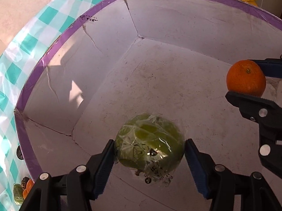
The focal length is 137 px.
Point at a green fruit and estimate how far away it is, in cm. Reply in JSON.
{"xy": [149, 142], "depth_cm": 9.1}
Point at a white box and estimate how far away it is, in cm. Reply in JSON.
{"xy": [174, 35], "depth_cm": 21.5}
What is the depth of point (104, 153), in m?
0.09
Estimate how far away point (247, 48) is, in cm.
15.1
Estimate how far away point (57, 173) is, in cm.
9.1
